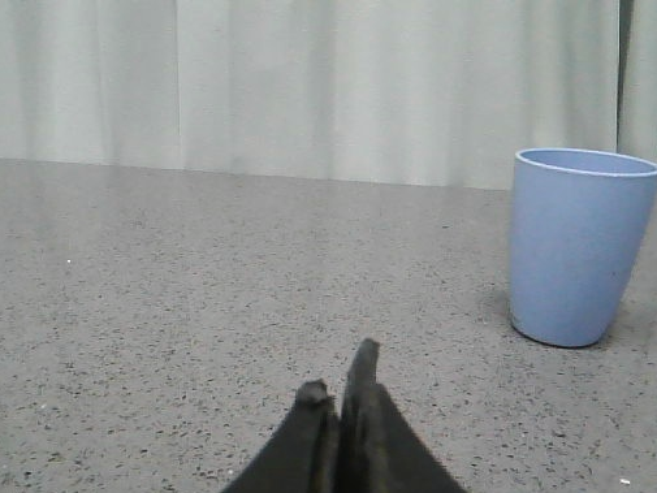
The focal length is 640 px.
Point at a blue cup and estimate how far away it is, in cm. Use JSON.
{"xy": [580, 245], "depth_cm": 34.0}
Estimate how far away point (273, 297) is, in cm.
42.2
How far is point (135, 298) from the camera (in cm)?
40.8
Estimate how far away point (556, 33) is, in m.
0.709
